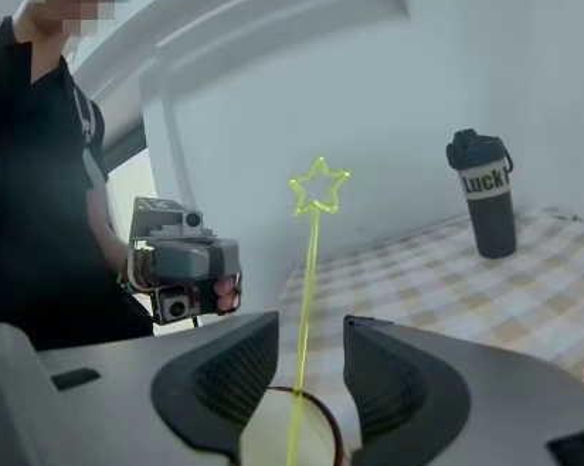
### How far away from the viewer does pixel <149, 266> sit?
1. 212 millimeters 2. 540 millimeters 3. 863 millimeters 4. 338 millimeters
1. 212 millimeters

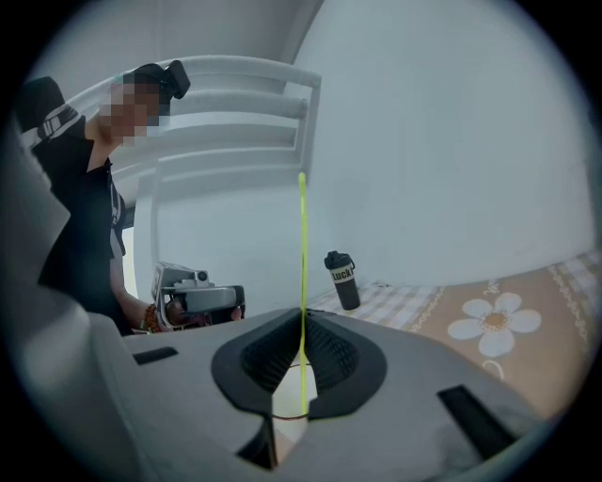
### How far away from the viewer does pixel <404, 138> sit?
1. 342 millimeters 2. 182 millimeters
1. 342 millimeters

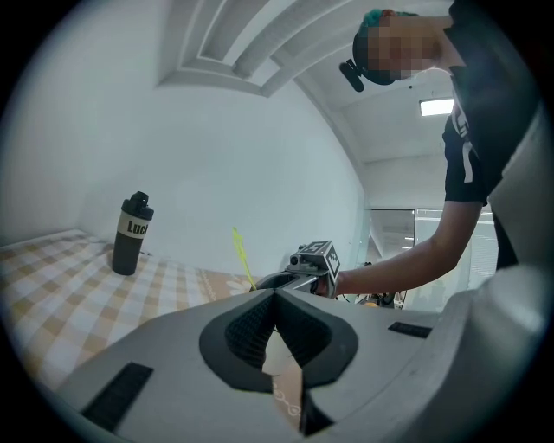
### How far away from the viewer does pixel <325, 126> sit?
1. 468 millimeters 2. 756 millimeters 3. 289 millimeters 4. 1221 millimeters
4. 1221 millimeters

